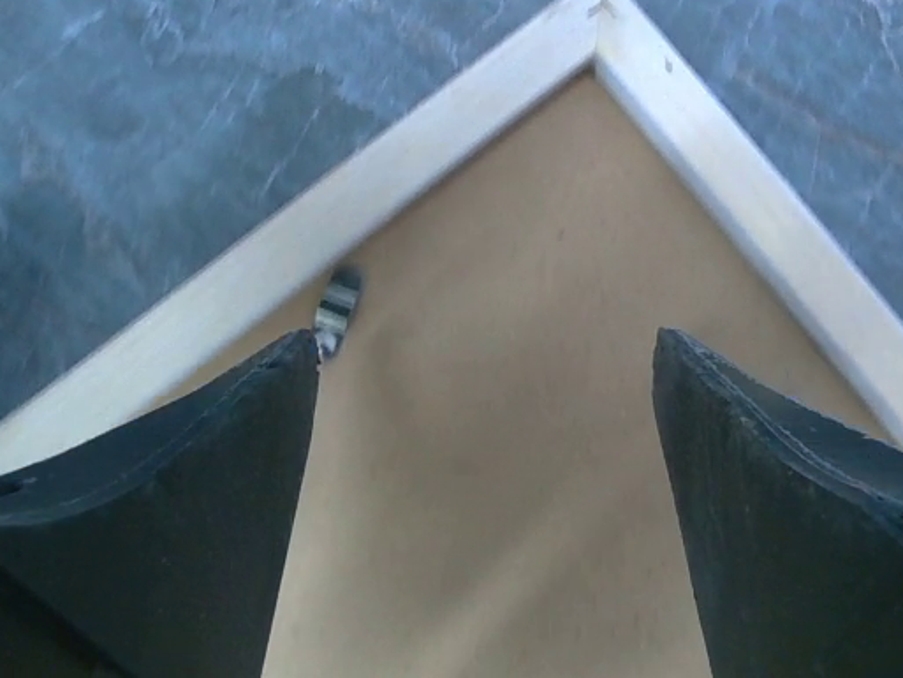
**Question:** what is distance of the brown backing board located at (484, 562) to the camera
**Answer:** 182 mm

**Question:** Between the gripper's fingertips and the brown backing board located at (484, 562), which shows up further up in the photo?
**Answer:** the gripper's fingertips

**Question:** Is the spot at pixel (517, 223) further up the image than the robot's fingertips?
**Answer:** yes

